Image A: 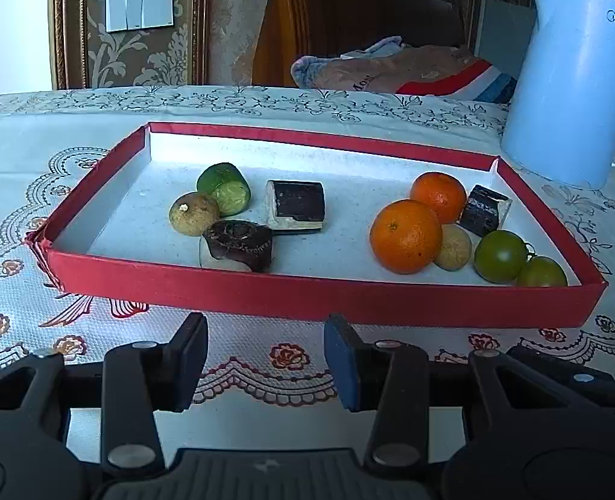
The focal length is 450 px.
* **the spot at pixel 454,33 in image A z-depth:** 234cm.
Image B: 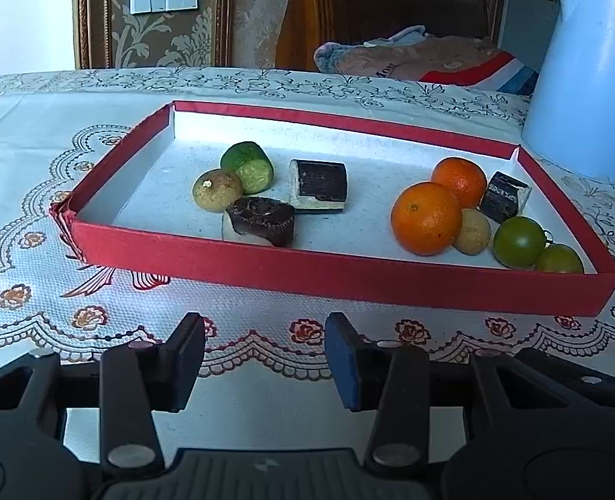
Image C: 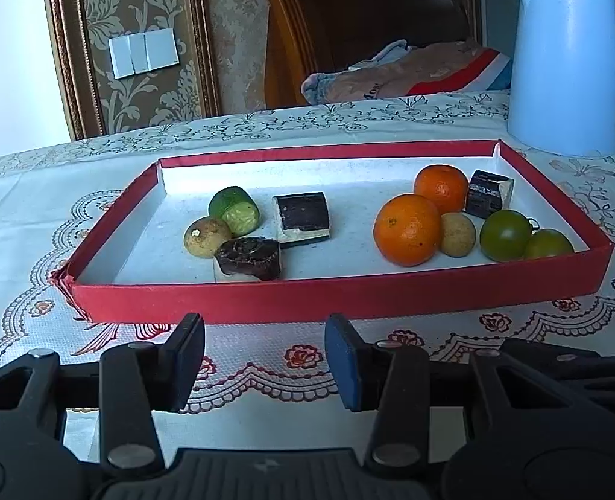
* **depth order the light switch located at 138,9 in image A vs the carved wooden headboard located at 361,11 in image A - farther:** The carved wooden headboard.
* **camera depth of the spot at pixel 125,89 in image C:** 88cm.
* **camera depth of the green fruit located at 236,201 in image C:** 31cm.
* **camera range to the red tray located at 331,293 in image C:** 23cm.
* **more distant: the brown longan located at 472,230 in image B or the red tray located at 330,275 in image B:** The brown longan.
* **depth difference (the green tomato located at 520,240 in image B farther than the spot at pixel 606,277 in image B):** 4cm.
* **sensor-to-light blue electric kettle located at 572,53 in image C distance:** 40cm.
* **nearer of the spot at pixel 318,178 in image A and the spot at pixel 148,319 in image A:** The spot at pixel 148,319 in image A.
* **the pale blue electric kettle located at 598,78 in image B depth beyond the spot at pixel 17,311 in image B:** 20cm.
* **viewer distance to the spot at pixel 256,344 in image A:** 21cm.
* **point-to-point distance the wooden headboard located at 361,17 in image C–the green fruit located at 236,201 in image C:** 140cm.
